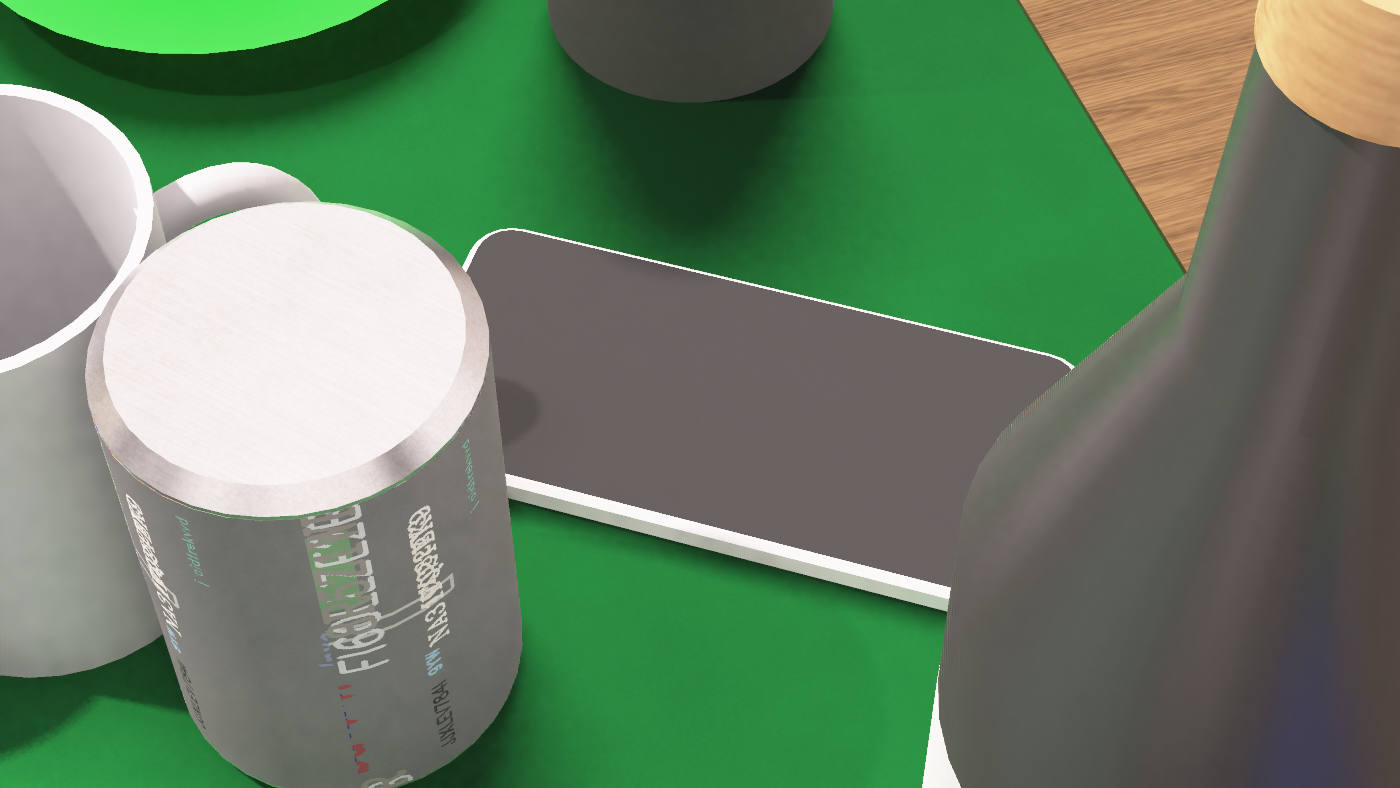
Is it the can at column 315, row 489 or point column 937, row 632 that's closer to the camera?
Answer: The can at column 315, row 489.
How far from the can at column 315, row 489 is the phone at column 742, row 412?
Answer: 6.2 in.
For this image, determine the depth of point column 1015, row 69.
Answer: 25.7 in.
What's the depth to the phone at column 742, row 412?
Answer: 22.6 in.
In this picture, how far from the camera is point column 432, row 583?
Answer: 18.6 in.
